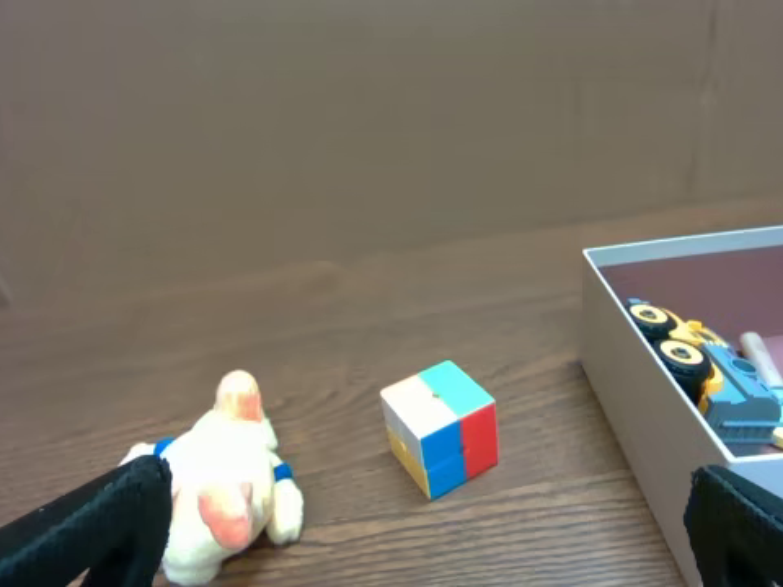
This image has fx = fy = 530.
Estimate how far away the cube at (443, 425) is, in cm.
30.1
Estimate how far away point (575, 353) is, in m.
0.403
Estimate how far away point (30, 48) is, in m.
0.475
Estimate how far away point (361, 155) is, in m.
0.561
